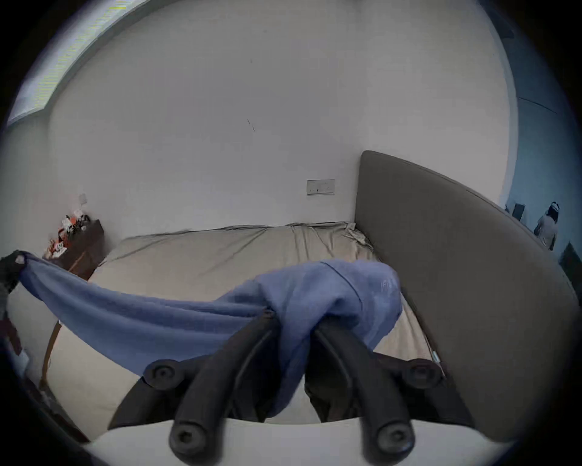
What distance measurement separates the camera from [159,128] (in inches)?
28.11

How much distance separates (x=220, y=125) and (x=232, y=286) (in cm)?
85.0

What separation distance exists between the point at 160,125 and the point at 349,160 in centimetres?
119.2

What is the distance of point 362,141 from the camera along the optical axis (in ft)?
2.94

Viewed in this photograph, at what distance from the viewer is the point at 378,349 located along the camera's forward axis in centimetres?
45.9

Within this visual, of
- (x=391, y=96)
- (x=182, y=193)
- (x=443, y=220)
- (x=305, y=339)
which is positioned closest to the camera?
(x=305, y=339)

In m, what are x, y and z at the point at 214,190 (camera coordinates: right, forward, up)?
(-0.477, 0.991, 0.272)

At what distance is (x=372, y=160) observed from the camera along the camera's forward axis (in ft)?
2.69

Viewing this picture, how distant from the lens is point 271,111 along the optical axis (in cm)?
77.9

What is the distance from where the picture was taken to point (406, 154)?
0.76 metres

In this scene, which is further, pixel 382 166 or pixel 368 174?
pixel 368 174

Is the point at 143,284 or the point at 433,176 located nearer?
the point at 433,176

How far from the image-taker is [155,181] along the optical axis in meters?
0.89

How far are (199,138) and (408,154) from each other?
3.885 ft

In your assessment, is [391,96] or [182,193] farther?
[182,193]

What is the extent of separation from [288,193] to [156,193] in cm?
92.3

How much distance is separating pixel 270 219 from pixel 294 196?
227 millimetres

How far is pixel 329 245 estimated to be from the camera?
3.170 feet

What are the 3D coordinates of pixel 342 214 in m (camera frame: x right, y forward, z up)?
(0.361, 1.166, 0.132)

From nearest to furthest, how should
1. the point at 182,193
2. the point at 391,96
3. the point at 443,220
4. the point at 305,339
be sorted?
the point at 305,339
the point at 443,220
the point at 391,96
the point at 182,193

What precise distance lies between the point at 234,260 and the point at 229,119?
77.5 cm

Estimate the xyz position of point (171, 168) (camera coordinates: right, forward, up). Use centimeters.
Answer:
(-75.7, 86.8, 41.2)

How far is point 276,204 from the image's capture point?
3.578 feet
